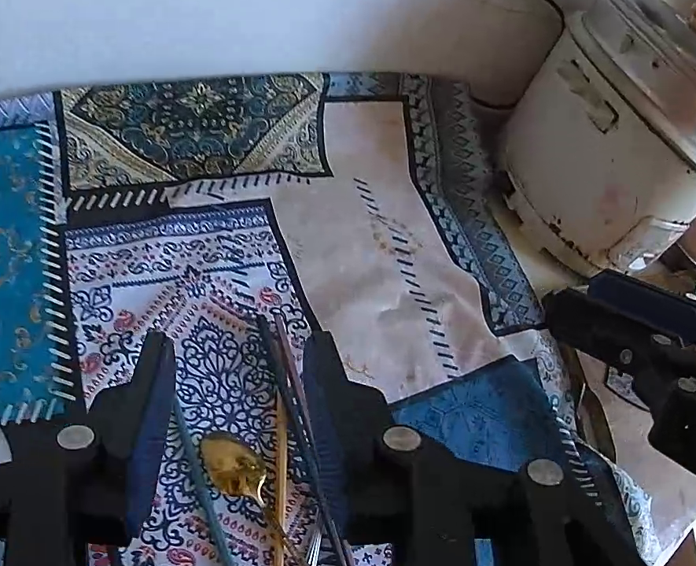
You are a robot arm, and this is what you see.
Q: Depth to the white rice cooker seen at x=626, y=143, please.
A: approx. 376 millimeters
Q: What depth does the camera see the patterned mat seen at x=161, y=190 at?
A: approx. 372 millimeters
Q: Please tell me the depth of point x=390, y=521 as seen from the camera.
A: approx. 73 millimeters
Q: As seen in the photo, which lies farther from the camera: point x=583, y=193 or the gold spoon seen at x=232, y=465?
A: point x=583, y=193
